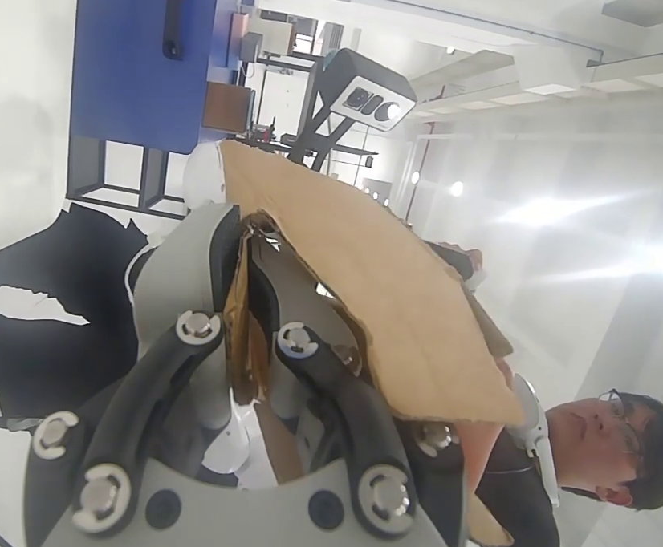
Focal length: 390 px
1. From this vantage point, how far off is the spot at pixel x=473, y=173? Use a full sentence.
The camera sees the spot at pixel x=473, y=173 at a depth of 673 cm.
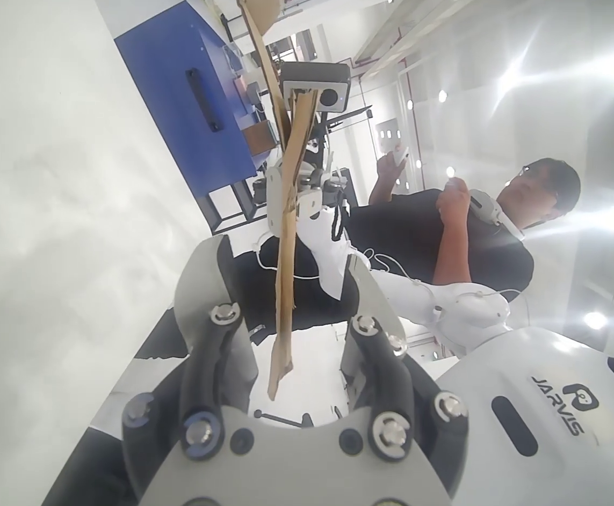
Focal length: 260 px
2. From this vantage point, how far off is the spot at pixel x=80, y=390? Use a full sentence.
The camera sees the spot at pixel x=80, y=390 at a depth of 24 cm.
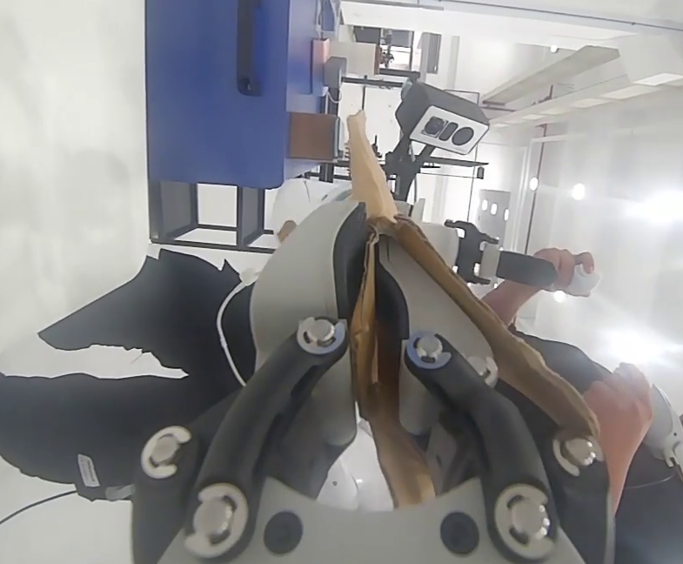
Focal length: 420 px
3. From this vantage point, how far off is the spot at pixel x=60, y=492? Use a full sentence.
The camera sees the spot at pixel x=60, y=492 at a depth of 155 cm.
